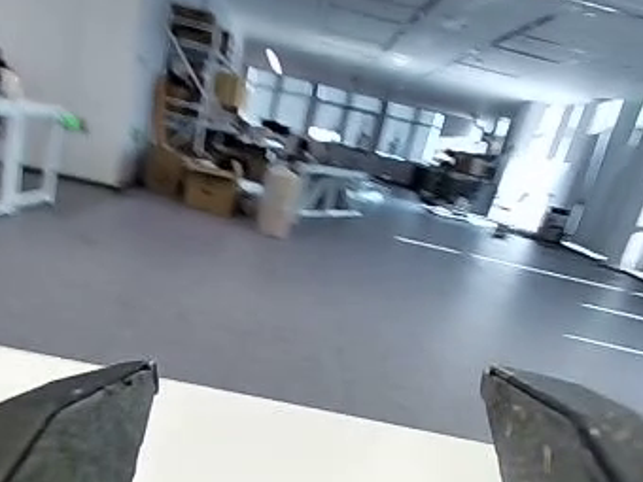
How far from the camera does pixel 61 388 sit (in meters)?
0.075

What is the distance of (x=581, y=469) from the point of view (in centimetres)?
6.3

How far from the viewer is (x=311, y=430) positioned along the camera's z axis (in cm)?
42.4

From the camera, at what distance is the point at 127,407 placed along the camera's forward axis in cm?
8.5

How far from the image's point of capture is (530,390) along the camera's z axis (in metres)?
0.079

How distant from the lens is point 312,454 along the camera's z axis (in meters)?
0.389

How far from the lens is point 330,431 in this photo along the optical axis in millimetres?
426
